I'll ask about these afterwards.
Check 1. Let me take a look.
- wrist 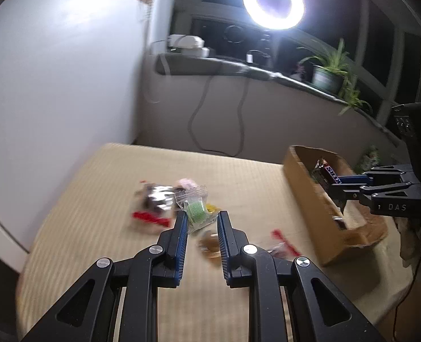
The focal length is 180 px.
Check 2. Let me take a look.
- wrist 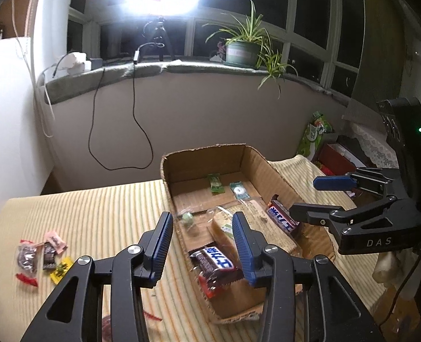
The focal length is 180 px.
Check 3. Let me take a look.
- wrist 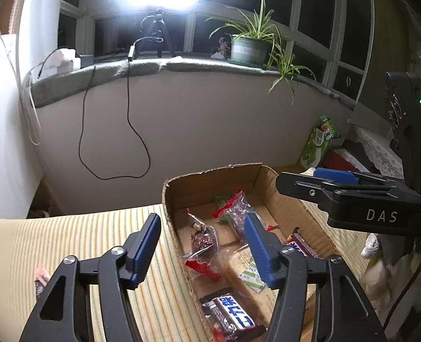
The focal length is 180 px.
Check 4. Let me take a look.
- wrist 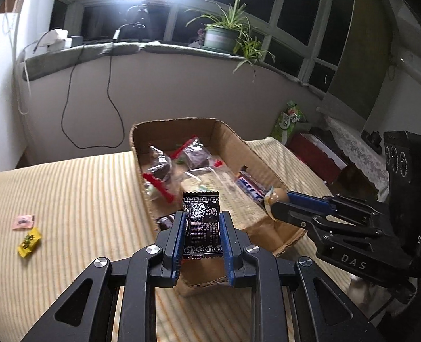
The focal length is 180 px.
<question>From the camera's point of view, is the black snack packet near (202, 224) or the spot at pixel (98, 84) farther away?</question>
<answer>As for the spot at pixel (98, 84) and the black snack packet near (202, 224), the farther away is the spot at pixel (98, 84).</answer>
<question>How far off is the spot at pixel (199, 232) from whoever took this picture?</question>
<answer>The camera is separated from the spot at pixel (199, 232) by 11.6 centimetres.</answer>
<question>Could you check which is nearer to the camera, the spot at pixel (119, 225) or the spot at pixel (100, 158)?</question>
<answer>Comparing how far the spot at pixel (119, 225) and the spot at pixel (100, 158) are from the camera, the nearer is the spot at pixel (119, 225).</answer>
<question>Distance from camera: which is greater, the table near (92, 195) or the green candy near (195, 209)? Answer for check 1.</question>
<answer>Seen from the camera, of the table near (92, 195) and the green candy near (195, 209) the further one is the table.</answer>
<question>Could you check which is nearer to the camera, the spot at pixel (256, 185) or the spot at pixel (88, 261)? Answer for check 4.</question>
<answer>Weighing the spot at pixel (256, 185) against the spot at pixel (88, 261) for camera distance, the nearer is the spot at pixel (88, 261).</answer>
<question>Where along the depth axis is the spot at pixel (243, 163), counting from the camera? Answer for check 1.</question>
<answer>Along the camera's viewing axis, the spot at pixel (243, 163) is 37.9 centimetres out.</answer>
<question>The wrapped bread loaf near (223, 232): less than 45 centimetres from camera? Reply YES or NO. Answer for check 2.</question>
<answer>YES</answer>
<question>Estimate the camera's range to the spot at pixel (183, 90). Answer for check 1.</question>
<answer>Relative to the camera, the spot at pixel (183, 90) sits at a depth of 57.7 centimetres.</answer>
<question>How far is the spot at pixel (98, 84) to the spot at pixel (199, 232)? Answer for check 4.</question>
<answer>The spot at pixel (98, 84) and the spot at pixel (199, 232) are 55.1 centimetres apart.</answer>
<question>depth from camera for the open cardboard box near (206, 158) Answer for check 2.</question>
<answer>Measured from the camera, the open cardboard box near (206, 158) is 31.9 centimetres away.</answer>
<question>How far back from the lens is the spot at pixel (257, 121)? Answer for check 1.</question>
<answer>Seen from the camera, the spot at pixel (257, 121) lies at a depth of 65.8 centimetres.</answer>
